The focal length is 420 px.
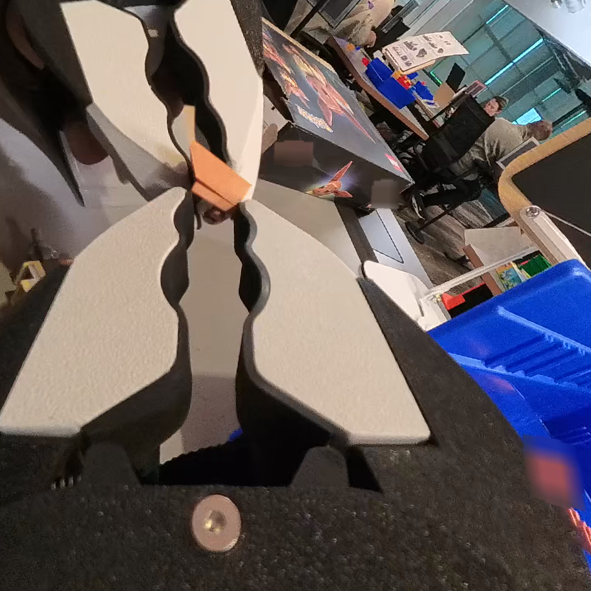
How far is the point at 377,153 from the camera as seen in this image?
0.550 m

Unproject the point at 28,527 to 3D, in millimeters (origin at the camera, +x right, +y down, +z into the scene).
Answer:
(-31, 26, 49)

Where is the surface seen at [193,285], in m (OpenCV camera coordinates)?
(-0.071, -0.009, 0.282)

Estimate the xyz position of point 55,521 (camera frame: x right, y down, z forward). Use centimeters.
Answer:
(-2.8, 2.6, 5.0)

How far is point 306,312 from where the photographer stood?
89 millimetres

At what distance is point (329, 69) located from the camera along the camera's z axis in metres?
0.640

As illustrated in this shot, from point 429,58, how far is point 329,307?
3.168 metres

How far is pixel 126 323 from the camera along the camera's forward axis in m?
0.079

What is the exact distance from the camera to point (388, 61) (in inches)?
111.10

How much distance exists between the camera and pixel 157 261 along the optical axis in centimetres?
9.3

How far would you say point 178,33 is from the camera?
14.1 cm

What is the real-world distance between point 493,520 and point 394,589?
19mm

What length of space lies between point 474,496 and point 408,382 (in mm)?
18

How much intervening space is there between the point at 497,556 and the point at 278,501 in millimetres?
27

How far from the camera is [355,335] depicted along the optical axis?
0.086 metres

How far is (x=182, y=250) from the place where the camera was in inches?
3.89
